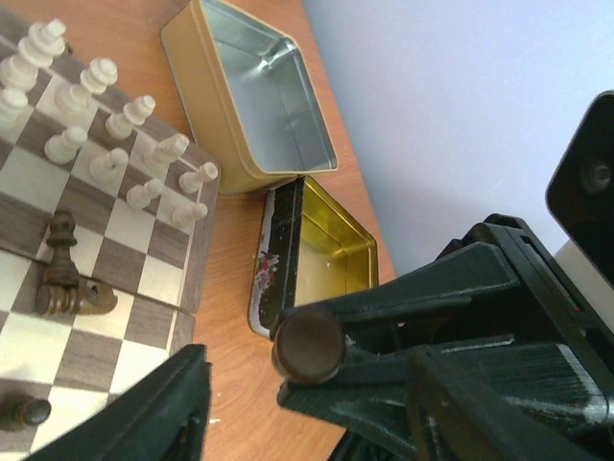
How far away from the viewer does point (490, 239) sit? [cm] 13.5 centimetres
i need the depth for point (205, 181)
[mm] 292 millimetres
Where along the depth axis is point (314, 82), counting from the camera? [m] 0.637 metres
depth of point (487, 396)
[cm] 6.4 centimetres
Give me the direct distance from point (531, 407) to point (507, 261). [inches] 1.9 inches
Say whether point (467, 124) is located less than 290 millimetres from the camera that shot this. No
